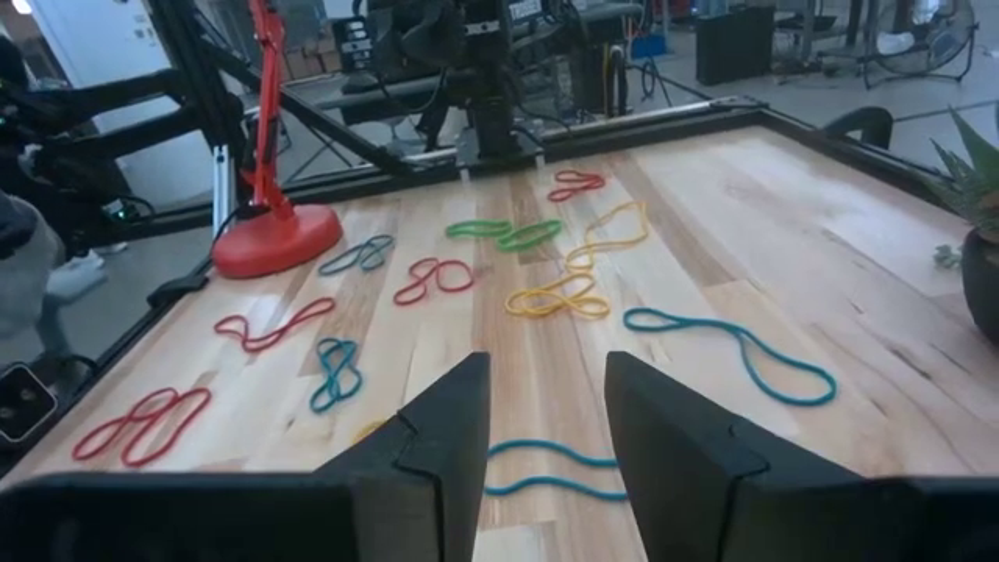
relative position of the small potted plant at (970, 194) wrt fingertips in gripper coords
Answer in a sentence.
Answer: Using the gripper's own axes, the move from the fingertips to the small potted plant at (970, 194) is 24.7 centimeters right, 0.4 centimeters up and 18.2 centimeters forward.
